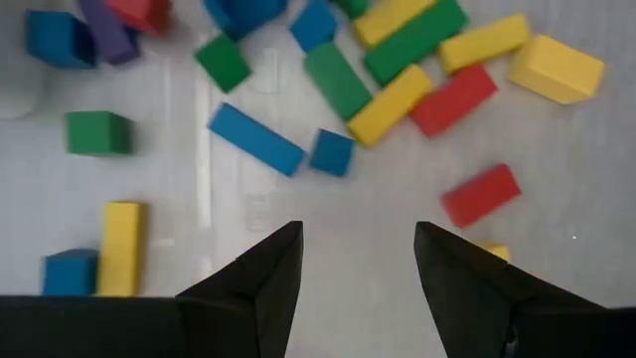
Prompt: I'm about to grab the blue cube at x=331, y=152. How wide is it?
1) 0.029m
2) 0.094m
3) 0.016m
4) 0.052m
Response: 1

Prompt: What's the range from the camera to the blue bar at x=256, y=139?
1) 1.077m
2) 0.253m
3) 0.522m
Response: 2

